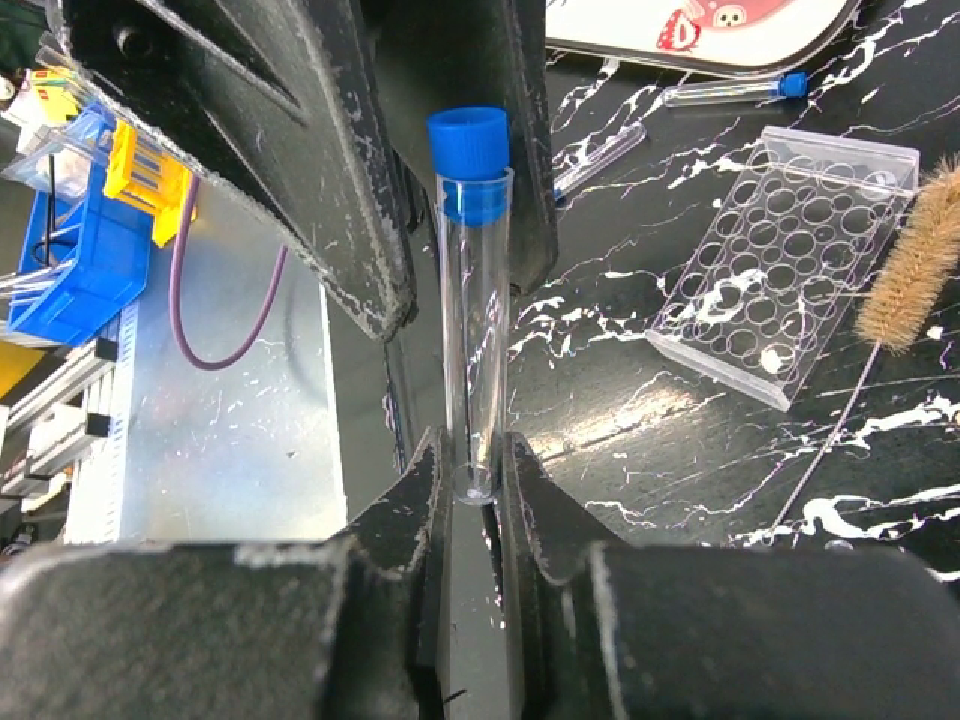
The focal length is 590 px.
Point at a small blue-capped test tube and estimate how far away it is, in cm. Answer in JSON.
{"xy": [791, 86], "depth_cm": 33.8}
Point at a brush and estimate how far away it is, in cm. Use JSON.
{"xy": [911, 281], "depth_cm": 27.1}
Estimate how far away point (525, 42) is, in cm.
10.4
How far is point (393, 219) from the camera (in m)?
0.087
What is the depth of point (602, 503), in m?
0.341
